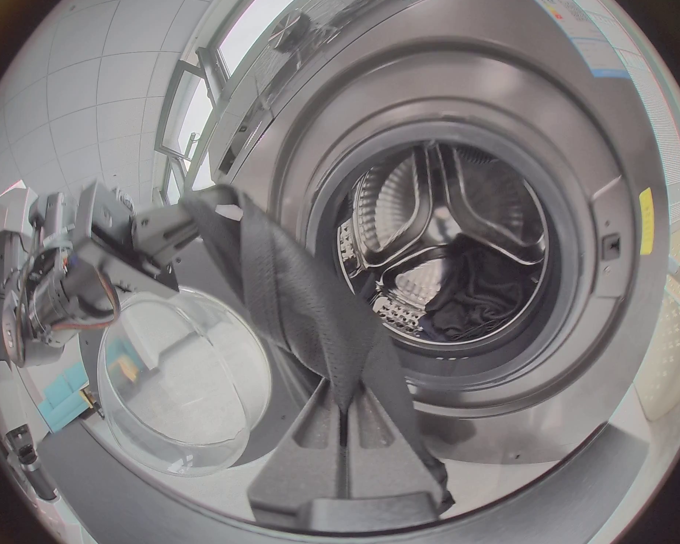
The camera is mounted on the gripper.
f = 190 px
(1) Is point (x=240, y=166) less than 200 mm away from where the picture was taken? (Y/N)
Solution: N.
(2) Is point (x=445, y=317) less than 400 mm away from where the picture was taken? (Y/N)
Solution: Y.
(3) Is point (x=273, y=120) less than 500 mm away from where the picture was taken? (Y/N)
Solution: Y.
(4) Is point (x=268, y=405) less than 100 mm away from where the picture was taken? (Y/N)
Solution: N.
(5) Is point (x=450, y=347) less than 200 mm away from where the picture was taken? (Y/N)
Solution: N.
